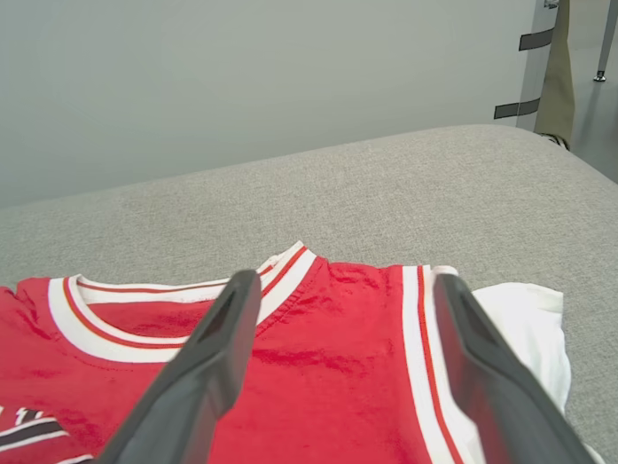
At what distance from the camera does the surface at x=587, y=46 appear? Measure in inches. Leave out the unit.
67.9
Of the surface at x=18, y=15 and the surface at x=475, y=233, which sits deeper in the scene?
surface at x=18, y=15
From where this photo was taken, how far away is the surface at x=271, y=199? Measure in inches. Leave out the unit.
14.4
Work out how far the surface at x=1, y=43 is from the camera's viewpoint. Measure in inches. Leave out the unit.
21.1
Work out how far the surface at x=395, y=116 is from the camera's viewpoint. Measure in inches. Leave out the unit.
24.5
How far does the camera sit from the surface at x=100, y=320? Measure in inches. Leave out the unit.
10.1
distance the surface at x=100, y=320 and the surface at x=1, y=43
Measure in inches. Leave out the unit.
18.4
